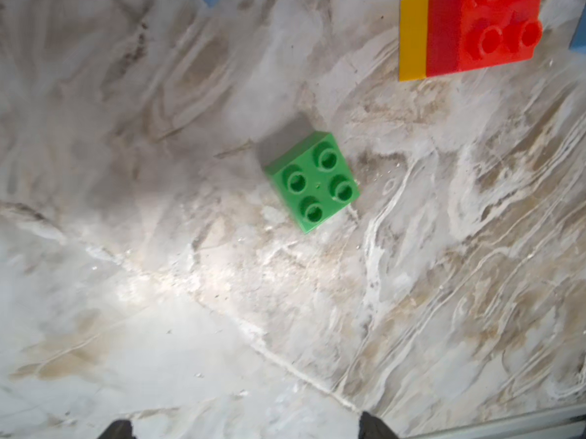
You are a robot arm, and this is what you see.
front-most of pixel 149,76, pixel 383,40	Pixel 149,76.
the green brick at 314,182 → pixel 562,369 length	25.9 centimeters.
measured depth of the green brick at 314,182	15.4 centimeters.
